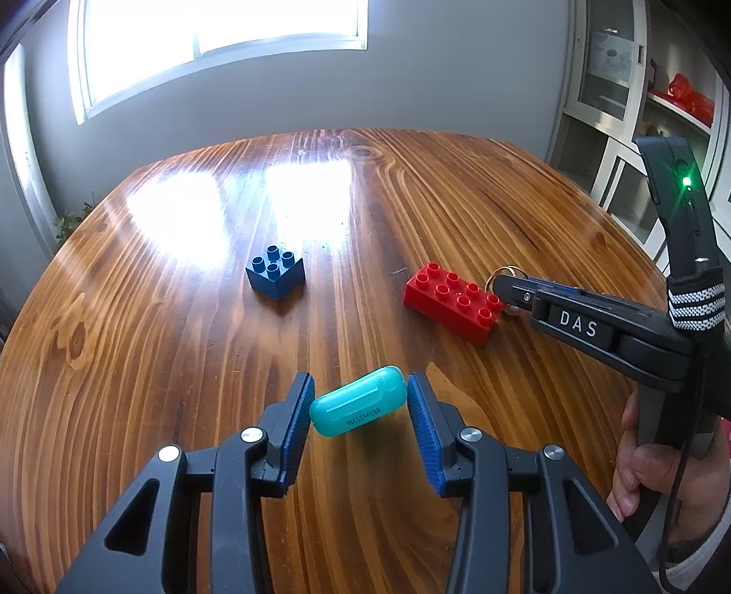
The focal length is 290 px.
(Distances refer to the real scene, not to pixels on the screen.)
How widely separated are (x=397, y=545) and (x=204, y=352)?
0.163 metres

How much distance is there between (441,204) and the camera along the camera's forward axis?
31.3 cm

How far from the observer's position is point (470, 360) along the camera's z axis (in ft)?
0.564

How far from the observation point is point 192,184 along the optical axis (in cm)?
36.7

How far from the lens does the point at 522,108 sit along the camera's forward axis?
3.206 feet

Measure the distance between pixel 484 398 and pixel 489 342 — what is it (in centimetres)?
4.3

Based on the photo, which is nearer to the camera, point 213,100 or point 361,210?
point 361,210

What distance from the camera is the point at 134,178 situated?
1.434 feet

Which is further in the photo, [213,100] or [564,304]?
[213,100]

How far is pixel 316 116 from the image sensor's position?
95.8 centimetres

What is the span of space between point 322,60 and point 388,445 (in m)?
1.183

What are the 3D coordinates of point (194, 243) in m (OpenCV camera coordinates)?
(-0.174, -0.056, 0.253)

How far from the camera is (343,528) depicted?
0.102m

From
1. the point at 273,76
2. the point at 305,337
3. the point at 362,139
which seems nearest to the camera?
the point at 305,337

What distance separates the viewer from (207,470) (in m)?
0.060

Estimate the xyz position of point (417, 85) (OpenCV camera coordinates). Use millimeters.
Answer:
(213, -848, 910)

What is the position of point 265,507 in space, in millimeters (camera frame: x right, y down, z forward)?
(-48, 103, 106)

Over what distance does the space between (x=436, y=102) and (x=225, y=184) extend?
102.0cm

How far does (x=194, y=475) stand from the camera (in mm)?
57

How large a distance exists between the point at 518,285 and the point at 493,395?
2.95 inches

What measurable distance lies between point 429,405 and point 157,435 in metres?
0.156

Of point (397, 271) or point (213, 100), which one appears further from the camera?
point (213, 100)

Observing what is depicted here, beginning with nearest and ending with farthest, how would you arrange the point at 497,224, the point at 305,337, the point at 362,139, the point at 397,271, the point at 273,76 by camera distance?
1. the point at 305,337
2. the point at 397,271
3. the point at 497,224
4. the point at 362,139
5. the point at 273,76
